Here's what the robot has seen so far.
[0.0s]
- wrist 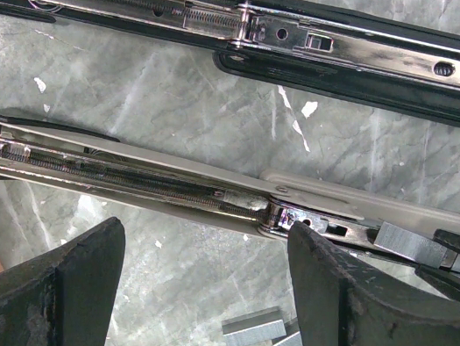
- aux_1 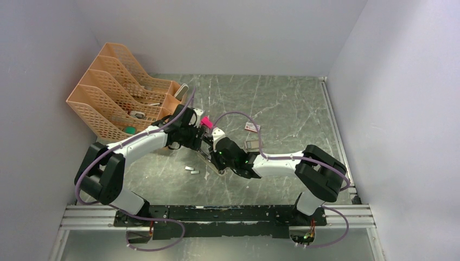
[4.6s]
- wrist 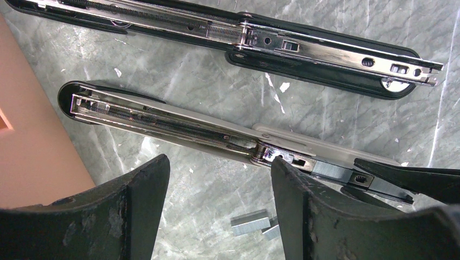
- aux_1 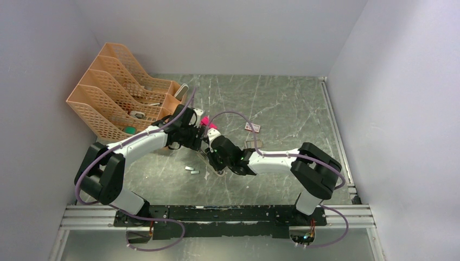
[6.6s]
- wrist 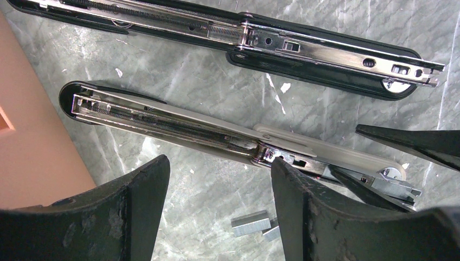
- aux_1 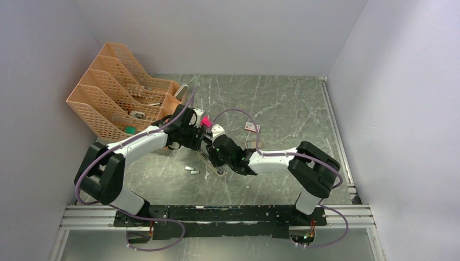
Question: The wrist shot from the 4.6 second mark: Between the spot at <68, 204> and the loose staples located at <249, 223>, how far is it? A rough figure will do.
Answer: 17 cm

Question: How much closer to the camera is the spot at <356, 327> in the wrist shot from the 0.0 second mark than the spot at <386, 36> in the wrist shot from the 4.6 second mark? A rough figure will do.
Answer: 11 cm

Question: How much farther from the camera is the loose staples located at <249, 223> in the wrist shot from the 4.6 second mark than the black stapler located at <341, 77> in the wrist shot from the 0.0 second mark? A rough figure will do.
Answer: 4 cm

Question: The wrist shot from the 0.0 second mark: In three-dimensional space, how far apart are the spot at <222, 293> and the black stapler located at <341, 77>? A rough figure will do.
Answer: 13 cm

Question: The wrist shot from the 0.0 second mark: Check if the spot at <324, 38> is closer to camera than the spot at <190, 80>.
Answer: yes

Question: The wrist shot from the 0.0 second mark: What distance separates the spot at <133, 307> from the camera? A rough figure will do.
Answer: 21 cm

